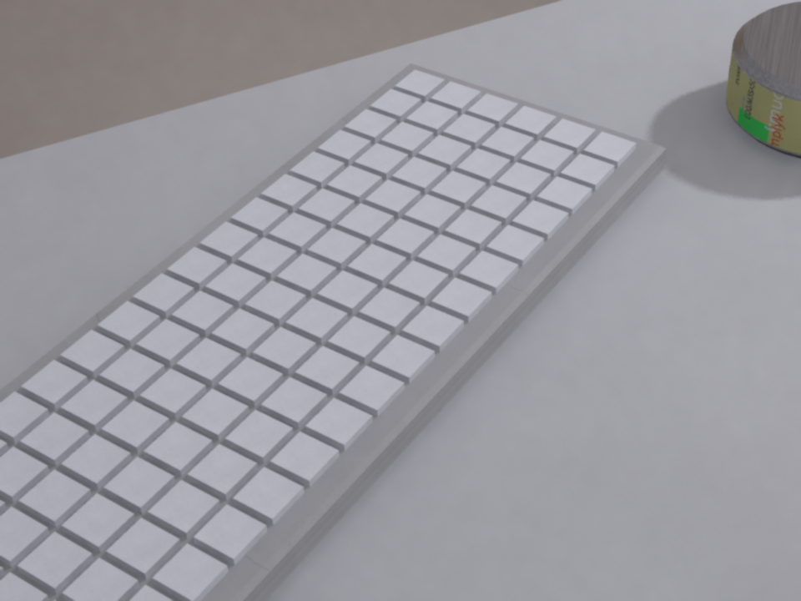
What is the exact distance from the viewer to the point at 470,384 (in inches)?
20.46

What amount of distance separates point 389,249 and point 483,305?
49mm

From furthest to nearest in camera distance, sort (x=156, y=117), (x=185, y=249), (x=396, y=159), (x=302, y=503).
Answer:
(x=156, y=117), (x=396, y=159), (x=185, y=249), (x=302, y=503)

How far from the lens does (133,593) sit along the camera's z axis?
43.5cm

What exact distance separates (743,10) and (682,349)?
256 mm

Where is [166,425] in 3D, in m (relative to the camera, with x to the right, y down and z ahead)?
(-0.079, 0.042, 0.487)

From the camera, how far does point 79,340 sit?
20.43 inches

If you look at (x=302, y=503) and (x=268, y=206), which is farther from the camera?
(x=268, y=206)

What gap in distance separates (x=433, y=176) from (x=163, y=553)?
212 millimetres

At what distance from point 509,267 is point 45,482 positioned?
187 millimetres

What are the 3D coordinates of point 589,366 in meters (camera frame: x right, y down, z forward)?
(0.069, 0.024, 0.525)

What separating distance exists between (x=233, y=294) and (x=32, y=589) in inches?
5.66

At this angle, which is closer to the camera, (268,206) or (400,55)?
(268,206)

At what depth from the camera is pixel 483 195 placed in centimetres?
57.8

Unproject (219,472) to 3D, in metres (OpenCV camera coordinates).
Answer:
(-0.058, 0.056, 0.467)

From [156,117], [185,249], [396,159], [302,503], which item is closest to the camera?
[302,503]

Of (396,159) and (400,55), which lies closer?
(396,159)

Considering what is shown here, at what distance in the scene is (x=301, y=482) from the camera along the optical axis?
1.532 feet

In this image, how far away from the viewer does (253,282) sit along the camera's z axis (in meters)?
0.541

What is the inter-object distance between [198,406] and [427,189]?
0.148 m

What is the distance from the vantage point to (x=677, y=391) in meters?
0.514

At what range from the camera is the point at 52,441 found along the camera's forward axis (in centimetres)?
48.1

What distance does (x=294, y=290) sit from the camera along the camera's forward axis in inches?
21.12
